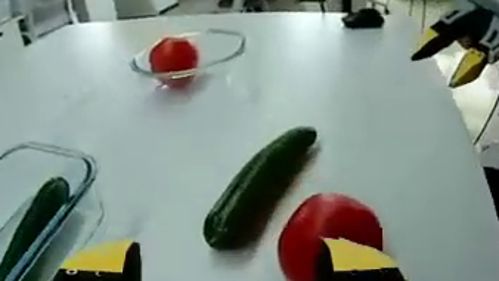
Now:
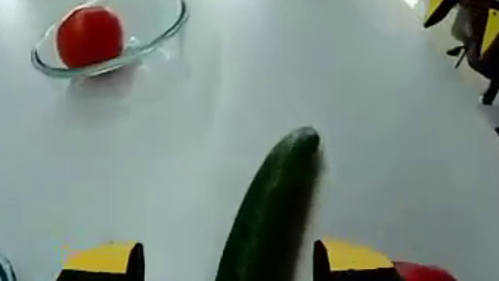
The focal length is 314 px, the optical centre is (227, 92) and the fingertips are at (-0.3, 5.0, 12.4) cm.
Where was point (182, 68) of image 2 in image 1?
[238, 88]
